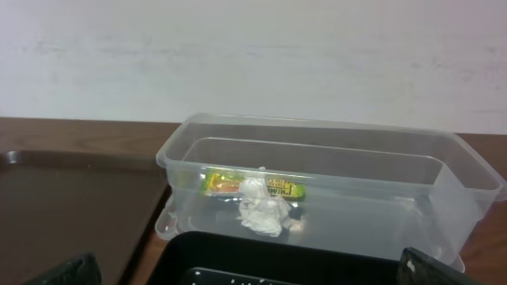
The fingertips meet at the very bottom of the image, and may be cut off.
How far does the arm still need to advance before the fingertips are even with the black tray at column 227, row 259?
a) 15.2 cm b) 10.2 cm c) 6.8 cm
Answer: a)
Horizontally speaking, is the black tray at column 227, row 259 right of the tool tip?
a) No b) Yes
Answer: a)
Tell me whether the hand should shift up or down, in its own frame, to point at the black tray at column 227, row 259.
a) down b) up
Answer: a)
